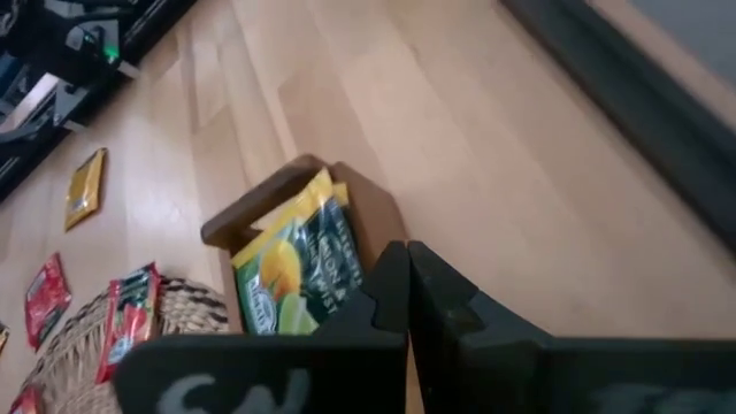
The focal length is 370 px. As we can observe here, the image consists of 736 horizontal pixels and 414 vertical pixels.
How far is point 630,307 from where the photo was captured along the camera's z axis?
5.27 inches

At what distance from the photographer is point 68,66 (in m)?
0.398

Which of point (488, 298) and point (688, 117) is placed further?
point (688, 117)

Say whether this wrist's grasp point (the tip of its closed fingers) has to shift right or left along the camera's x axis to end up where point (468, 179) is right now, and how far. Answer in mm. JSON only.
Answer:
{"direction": "right", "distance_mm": 40}

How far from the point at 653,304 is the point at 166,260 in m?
0.299

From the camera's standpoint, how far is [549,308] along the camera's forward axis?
147mm

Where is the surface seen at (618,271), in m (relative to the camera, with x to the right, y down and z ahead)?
(0.095, 0.026, 0.139)

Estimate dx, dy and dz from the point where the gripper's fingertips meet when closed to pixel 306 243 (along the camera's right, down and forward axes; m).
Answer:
(-0.033, -0.003, 0.034)

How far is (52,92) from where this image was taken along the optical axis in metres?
0.482

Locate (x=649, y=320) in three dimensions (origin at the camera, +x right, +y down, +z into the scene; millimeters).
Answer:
(100, 41, 130)

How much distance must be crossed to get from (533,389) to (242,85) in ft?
1.018

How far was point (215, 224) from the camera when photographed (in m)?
0.174

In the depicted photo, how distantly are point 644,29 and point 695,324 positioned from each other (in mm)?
114

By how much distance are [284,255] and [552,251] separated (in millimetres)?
109

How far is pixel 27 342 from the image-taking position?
36.1 centimetres

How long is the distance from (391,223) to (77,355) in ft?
1.001

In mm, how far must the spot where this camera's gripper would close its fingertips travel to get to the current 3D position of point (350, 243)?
29

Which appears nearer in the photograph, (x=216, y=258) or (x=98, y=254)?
(x=216, y=258)

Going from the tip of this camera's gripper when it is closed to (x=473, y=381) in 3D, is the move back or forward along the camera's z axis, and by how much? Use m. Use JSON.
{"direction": "back", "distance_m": 0.053}

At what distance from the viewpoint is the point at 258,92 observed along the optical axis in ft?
0.946

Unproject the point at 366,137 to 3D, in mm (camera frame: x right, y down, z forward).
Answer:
(1, -39, 221)

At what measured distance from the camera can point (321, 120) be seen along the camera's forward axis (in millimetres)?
245

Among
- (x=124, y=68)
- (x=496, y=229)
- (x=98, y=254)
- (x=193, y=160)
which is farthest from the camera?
(x=124, y=68)

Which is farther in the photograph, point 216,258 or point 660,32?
point 216,258

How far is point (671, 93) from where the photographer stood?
0.444 ft

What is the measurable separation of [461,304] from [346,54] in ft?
0.716

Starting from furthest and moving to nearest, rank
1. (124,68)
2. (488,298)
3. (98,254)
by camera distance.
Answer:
(124,68)
(98,254)
(488,298)
